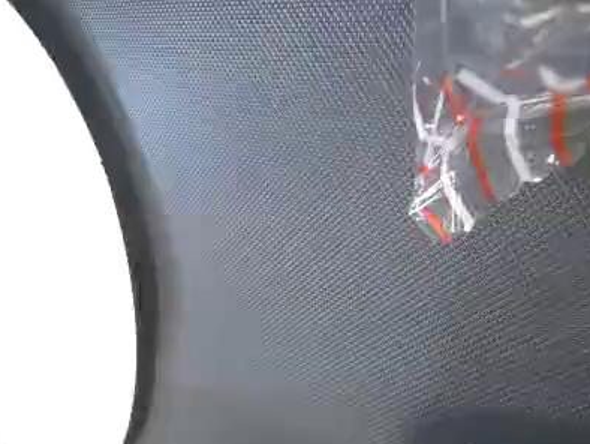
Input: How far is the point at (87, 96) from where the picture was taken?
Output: 14.1 cm
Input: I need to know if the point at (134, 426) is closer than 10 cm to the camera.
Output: No
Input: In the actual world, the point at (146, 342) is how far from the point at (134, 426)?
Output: 3.5 cm
